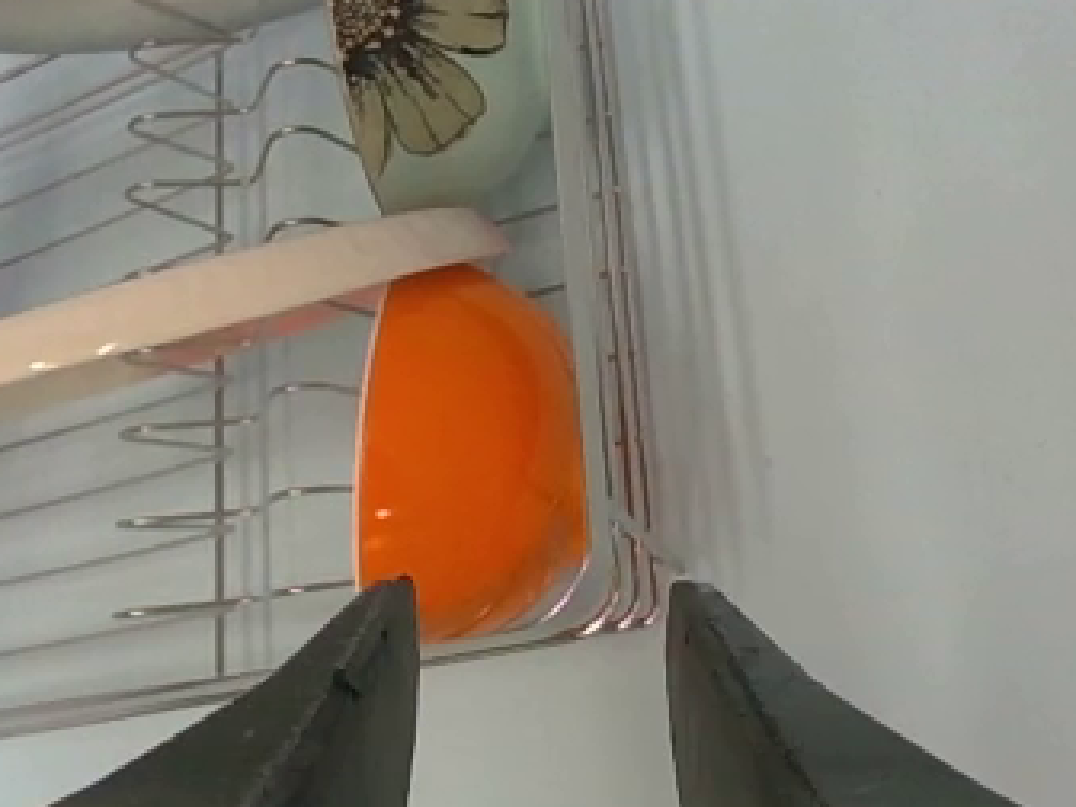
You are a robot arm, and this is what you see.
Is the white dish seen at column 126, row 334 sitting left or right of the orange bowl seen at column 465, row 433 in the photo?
left
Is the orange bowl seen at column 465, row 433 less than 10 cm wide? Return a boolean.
true
